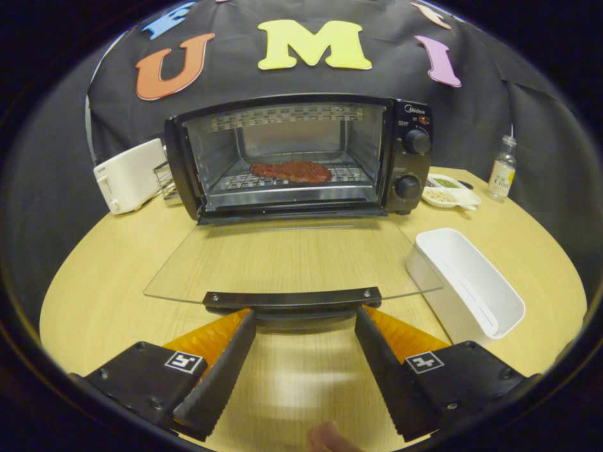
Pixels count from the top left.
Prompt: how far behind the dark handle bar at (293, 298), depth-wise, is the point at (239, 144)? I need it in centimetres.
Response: About 27 cm.

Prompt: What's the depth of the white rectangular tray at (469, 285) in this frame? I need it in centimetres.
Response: Roughly 17 cm.

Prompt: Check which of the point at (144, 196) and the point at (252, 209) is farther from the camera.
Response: The point at (144, 196) is deeper.

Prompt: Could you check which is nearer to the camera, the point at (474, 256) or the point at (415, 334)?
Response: The point at (415, 334) is in front.

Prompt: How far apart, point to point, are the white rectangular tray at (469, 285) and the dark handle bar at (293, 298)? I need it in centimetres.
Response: I'd say 20 cm.

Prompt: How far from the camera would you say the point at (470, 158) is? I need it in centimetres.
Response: Approximately 59 cm.

